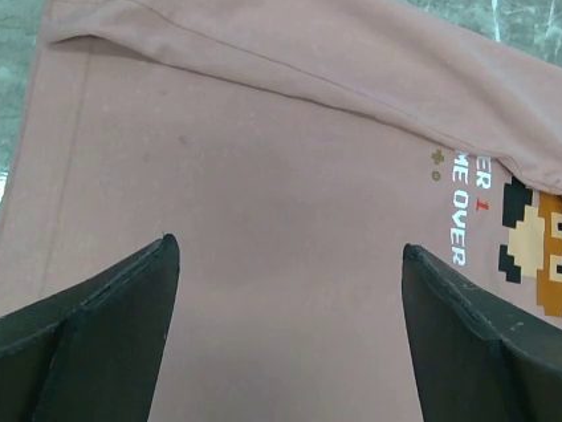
Q: What distance is the spot at 261,39 from the camera at? A rough figure will do.
A: 345 mm
Q: is the spot at 29,155 closer than 700 mm to the camera
Write 1 for yes and 0 for no.
A: 1
Q: What distance separates the spot at 261,366 from the camera? A rough figure will do.
A: 325 mm
Q: What distance is the spot at 256,313 from the camera at? A rough figure will do.
A: 327 mm
